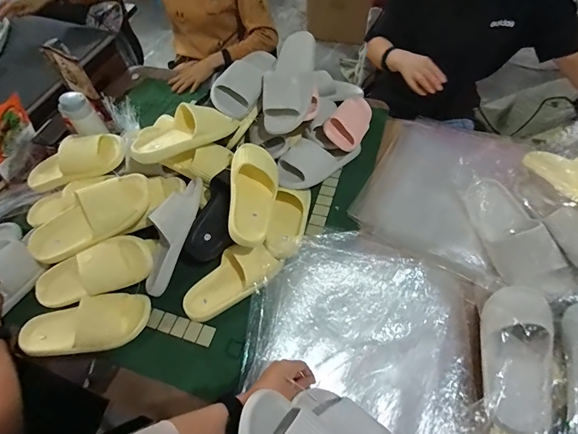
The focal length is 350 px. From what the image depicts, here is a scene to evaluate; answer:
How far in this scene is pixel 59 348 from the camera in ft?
2.217

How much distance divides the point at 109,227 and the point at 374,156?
0.644 m

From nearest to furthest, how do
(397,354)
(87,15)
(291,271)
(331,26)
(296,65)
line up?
(397,354), (291,271), (296,65), (87,15), (331,26)

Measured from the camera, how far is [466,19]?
891mm

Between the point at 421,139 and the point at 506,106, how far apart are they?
0.566 metres

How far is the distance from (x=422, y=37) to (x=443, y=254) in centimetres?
61.4

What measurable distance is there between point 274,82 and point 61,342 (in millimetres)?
707

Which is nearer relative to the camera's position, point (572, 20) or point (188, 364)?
point (188, 364)

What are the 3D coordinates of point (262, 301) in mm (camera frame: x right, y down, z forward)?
(-54, 170, 699)

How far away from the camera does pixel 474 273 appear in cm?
72.0

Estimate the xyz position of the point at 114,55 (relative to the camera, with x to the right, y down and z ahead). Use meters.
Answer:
(-0.571, -0.528, 1.136)

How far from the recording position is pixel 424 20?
93.3 centimetres

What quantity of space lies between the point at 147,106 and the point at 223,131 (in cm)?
50.1

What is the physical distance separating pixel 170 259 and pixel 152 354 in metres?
0.189

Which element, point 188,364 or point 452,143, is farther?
point 452,143

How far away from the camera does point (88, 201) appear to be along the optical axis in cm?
69.1

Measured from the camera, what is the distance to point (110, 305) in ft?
2.292

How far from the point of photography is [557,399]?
1.735 feet

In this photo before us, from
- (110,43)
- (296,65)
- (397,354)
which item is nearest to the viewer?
(397,354)

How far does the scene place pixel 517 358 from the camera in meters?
0.564

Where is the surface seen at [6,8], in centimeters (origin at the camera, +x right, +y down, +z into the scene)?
(-89.2, -65.9, 109.5)

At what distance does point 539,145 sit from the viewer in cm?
76.4

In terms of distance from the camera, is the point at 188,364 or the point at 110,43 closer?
the point at 188,364
